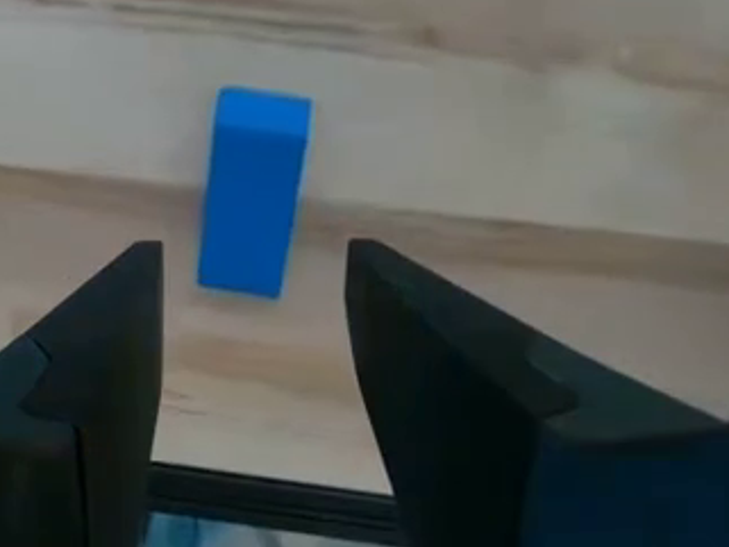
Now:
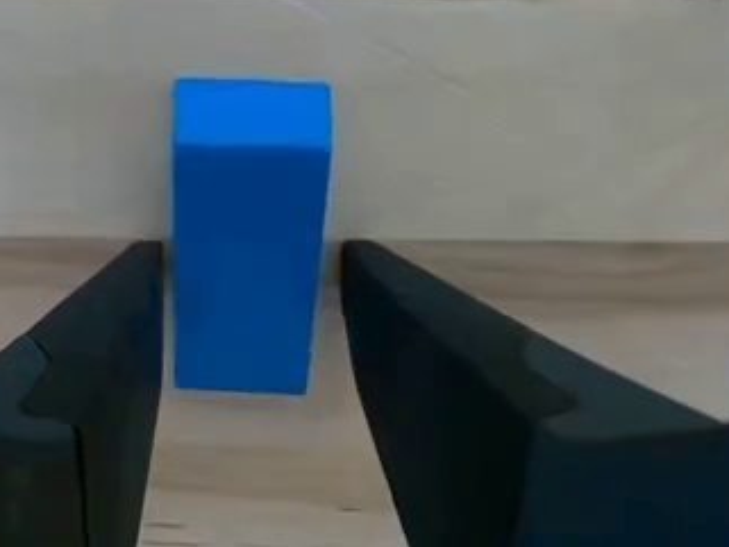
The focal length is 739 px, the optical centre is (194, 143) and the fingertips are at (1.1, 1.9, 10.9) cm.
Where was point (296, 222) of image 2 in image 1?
[282, 182]
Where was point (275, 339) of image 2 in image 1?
[262, 258]
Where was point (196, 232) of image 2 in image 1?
[221, 183]
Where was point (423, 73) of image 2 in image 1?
[368, 99]
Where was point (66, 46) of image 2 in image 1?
[158, 63]
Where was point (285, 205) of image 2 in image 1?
[276, 170]
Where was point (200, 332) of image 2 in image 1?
[217, 246]
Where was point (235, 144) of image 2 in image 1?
[251, 128]
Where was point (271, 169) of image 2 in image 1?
[271, 147]
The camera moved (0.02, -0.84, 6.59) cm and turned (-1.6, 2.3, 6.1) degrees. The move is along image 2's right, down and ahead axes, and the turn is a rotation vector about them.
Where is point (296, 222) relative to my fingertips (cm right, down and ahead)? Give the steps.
Match in image 1: (282, 182)
Lens distortion: small
Without the rotation = (282, 182) rotated by (1.6, -2.3, -6.1) degrees = (255, 153)
Disparity in y = 153 - 222 = -69 px
Pixels from centre = 153 - 143 = 10 px
Depth = (focal length · move down - pixels from centre · move ahead) / disparity = (739 · (-0.84) - 10 · 6.59) / (-69) = (-620.76 - 65.9) / (-69) = -686.66 / (-69) = 10.0 cm
Right of the camera = (x - centre x) · depth / focal length = (296 - 194) · 10.0 / 739 = 1.4 cm
Down from the camera = (y - centre y) · depth / focal length = (222 - 143) · 10.0 / 739 = 1.1 cm
From the fingertips = (right, down, depth) - fingertips = (1.4, 1.1, 10.0) - (1.1, 1.9, 10.9) = (0.3, -0.8, -0.9) cm
Between the fingers? maybe
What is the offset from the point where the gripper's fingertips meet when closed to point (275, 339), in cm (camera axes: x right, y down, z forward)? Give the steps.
Match in image 1: (262, 258)
Lens distortion: small
Without the rotation = (262, 258) rotated by (1.6, -2.3, -6.1) degrees = (243, 230)
Disparity in y = 230 - 339 = -109 px
Pixels from centre = 230 - 143 = 87 px
Depth = (focal length · move down - pixels from centre · move ahead) / disparity = (739 · (-0.84) - 87 · 6.59) / (-109) = (-620.76 - 573.33) / (-109) = -1194.09 / (-109) = 11.0 cm
Right of the camera = (x - centre x) · depth / focal length = (275 - 194) · 11.0 / 739 = 1.2 cm
Down from the camera = (y - centre y) · depth / focal length = (339 - 143) · 11.0 / 739 = 2.9 cm
From the fingertips = (right, down, depth) - fingertips = (1.2, 2.9, 11.0) - (1.1, 1.9, 10.9) = (0.1, 1.0, 0.1) cm
Between the fingers? yes
